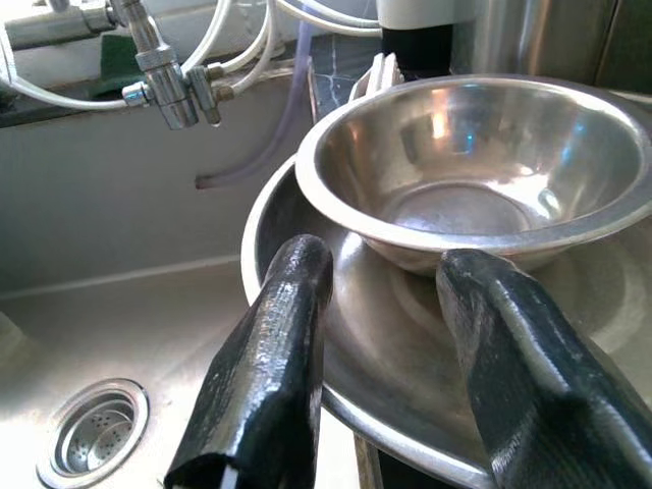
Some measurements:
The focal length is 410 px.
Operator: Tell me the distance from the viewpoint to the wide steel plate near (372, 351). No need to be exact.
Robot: 0.15 m
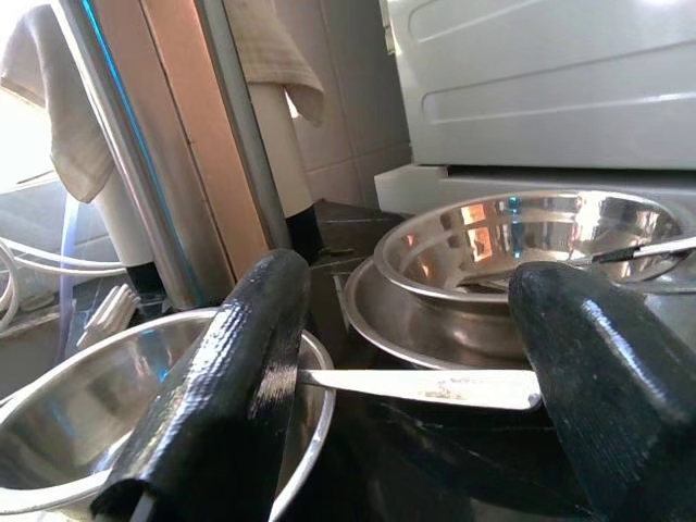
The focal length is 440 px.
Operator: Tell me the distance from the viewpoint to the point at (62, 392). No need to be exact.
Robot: 0.19 m
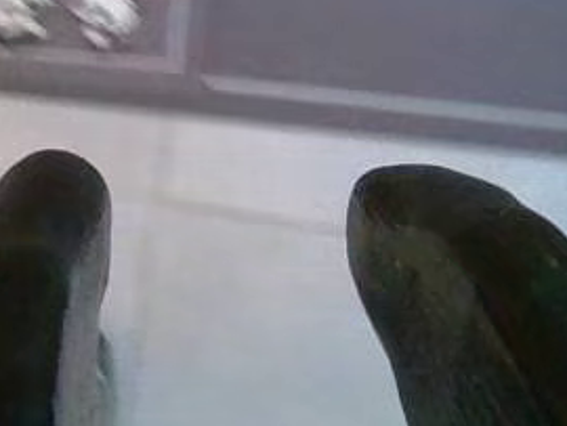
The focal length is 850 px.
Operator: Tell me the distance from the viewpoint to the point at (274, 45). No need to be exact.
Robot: 0.64 m
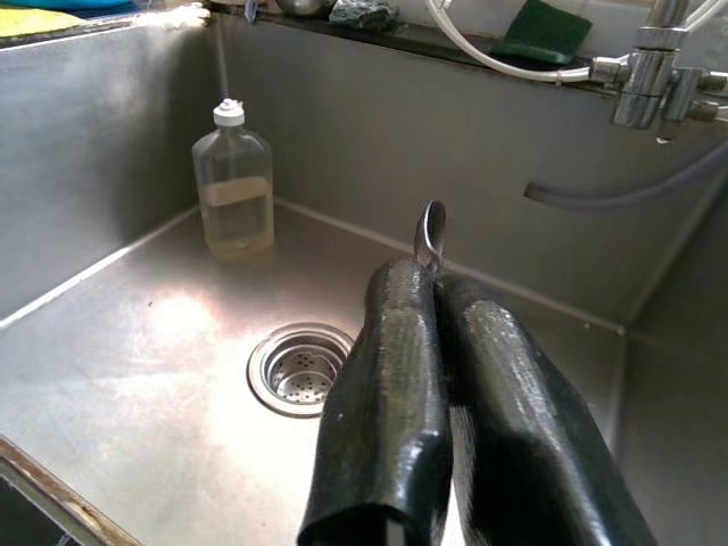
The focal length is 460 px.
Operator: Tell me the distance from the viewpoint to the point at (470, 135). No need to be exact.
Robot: 0.44 m
